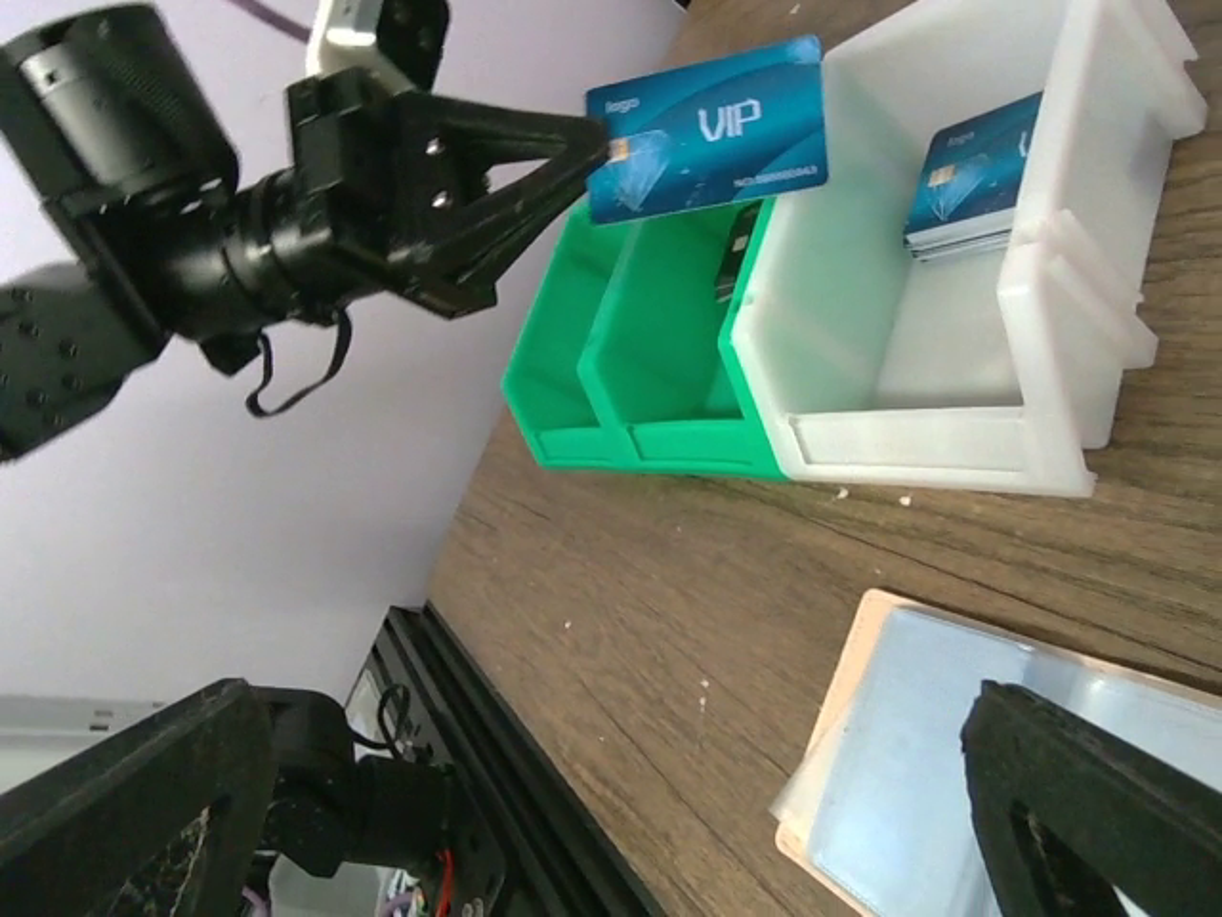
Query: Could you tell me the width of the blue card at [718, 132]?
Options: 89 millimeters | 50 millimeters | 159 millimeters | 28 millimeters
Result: 50 millimeters
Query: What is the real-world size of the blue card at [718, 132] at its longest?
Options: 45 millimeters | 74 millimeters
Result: 74 millimeters
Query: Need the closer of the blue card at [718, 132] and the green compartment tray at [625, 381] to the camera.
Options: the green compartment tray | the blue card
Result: the blue card
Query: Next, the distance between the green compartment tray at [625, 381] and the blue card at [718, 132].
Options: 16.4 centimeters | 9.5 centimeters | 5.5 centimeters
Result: 16.4 centimeters
